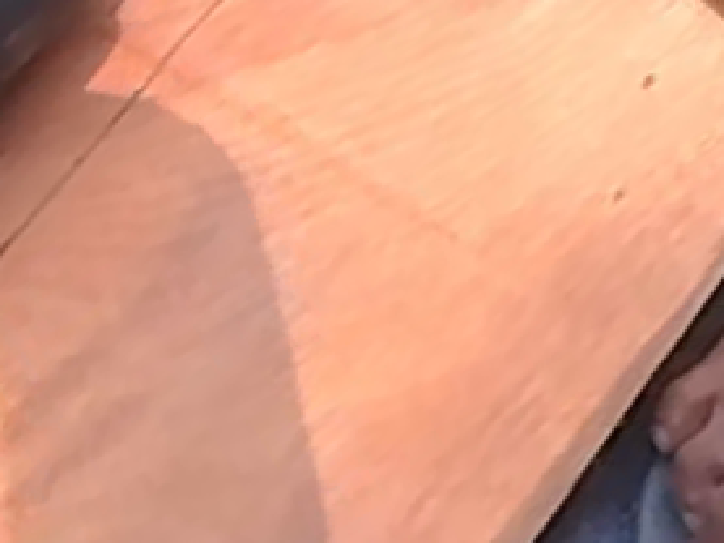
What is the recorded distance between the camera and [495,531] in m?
0.455

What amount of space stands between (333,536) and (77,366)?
10.3cm

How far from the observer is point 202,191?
0.510 meters

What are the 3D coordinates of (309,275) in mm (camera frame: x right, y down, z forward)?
(-18, 1, 497)

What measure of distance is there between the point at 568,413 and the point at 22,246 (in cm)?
19.1

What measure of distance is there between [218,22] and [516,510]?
210mm

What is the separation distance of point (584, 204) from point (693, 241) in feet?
0.124

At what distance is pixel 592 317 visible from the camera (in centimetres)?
48.5

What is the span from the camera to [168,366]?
1.590 feet

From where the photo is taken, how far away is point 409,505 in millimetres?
459

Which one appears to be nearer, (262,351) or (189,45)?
(262,351)

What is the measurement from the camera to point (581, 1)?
0.542 meters

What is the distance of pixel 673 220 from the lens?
500 mm

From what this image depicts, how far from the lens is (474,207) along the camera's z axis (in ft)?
1.655

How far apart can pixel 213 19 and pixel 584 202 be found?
0.152 metres

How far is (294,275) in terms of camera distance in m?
0.497

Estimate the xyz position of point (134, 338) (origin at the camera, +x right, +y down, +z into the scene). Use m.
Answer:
(-0.075, 0.022, 0.489)

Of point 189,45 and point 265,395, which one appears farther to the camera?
point 189,45

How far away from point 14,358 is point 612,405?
0.638 ft

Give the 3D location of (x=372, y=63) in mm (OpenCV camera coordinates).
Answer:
(4, -75, 532)
